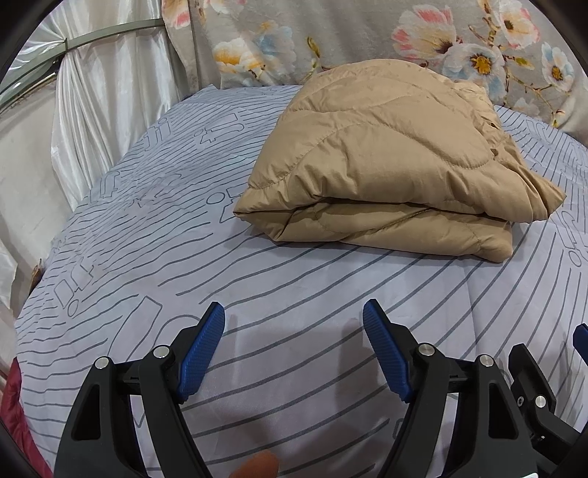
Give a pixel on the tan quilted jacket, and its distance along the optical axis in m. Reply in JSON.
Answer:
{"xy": [390, 173], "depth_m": 0.116}

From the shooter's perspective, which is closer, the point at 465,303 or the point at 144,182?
the point at 465,303

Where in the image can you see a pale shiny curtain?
(96, 110)

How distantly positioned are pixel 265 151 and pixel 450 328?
0.588 ft

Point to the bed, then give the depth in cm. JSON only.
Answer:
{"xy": [301, 294], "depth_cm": 15.0}

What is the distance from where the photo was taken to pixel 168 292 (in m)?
0.163

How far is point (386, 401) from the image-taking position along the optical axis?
0.091 meters

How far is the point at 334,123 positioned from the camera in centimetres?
13.9

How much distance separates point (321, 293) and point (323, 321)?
2.1 centimetres

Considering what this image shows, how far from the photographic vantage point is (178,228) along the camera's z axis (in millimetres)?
223

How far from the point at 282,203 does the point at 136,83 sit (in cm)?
66.8

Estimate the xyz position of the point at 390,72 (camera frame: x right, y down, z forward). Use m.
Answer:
(0.103, -0.189, 0.177)

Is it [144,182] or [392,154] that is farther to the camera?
[144,182]

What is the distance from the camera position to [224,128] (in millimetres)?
428

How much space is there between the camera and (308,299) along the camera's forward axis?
0.146m

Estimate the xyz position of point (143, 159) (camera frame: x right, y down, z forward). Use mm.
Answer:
(-369, -211, 433)

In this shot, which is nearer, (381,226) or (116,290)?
(381,226)

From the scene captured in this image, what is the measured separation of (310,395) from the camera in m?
0.102

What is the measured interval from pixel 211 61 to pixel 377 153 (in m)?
0.747

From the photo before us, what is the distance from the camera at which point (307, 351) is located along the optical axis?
0.121 meters
